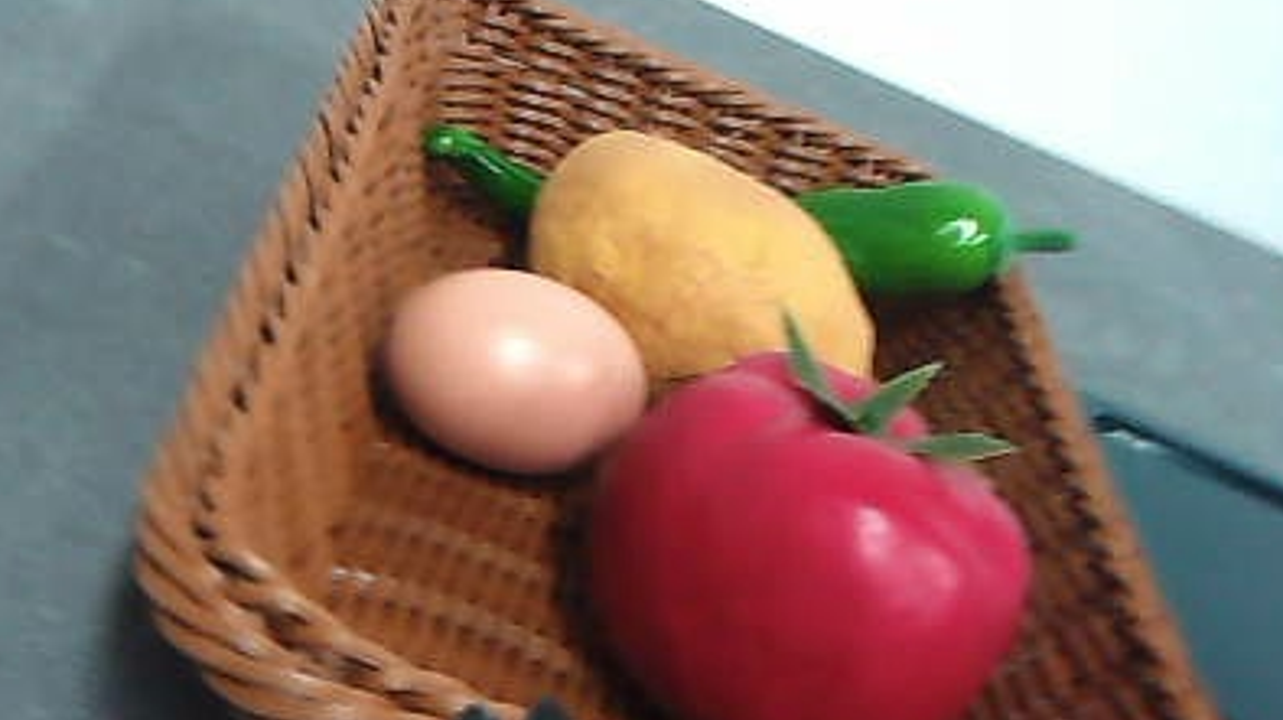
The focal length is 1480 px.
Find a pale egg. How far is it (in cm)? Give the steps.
Pixel: (512, 366)
Edges: (481, 467), (543, 282)
Apparent size = √((543 − 481)² + (467 − 282)²) = 195 px
True size ≈ 4.2 cm
Depth = focal length × true size ÷ apparent size = 1480 × 4.2 ÷ 195 = 31.9 cm
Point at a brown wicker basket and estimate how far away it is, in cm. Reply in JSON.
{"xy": [421, 591], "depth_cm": 29.6}
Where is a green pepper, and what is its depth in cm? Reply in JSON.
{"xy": [932, 232], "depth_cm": 40.1}
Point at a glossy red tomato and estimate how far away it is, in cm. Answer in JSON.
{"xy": [805, 568], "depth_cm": 25.2}
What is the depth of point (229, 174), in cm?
41.3
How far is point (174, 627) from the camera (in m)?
0.20
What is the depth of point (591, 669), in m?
0.30
